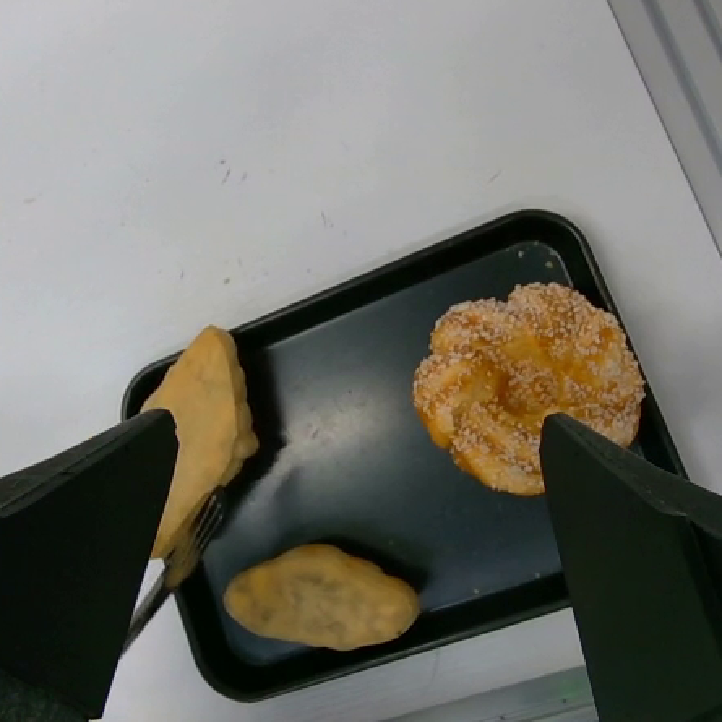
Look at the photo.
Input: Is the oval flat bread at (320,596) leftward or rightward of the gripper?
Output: left
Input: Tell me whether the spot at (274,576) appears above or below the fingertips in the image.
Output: below
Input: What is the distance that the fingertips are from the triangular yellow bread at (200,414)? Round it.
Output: 29 centimeters
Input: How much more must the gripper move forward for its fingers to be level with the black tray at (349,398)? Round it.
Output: 17 centimeters
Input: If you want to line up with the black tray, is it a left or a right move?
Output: left
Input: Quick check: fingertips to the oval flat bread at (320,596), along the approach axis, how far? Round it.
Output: 5 centimeters
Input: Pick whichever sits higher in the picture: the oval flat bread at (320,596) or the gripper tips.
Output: the gripper tips
